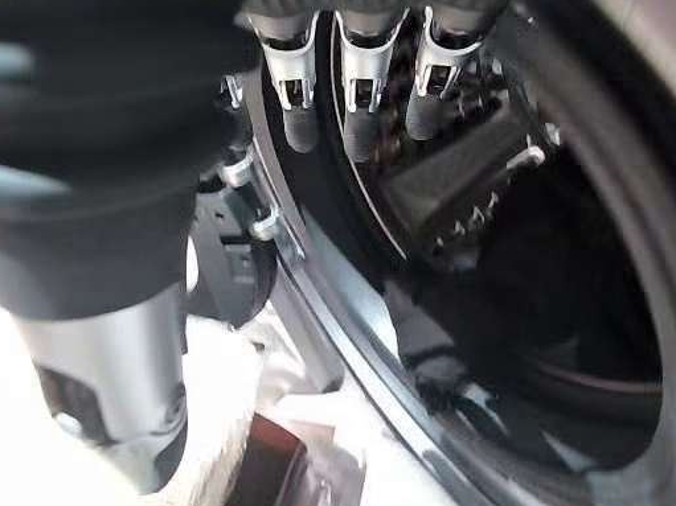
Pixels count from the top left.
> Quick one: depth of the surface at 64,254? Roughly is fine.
About 6 cm
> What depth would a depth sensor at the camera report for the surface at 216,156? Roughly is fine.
About 7 cm
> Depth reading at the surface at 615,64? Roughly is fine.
About 10 cm
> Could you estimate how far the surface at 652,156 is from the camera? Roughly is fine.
About 10 cm
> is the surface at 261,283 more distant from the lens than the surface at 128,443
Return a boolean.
True
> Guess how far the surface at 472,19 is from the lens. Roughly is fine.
About 9 cm
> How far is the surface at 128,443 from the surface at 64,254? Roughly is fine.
About 6 cm
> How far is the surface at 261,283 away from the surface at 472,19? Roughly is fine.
About 32 cm
